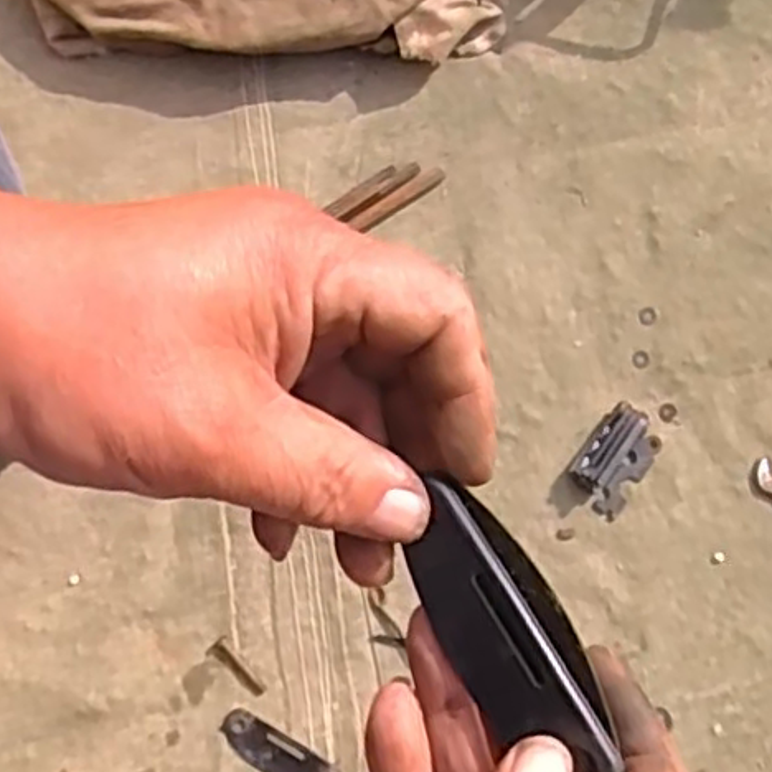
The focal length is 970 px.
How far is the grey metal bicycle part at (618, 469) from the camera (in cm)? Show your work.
Endpoints: (647, 416), (586, 501)
Real size ≈ 7.3 cm
Size in the image = √((647 − 586)² + (501 − 416)²) = 105 px
Distance = focal length × real size / size in the image = 970 × 7.3 / 105 = 67.4 cm
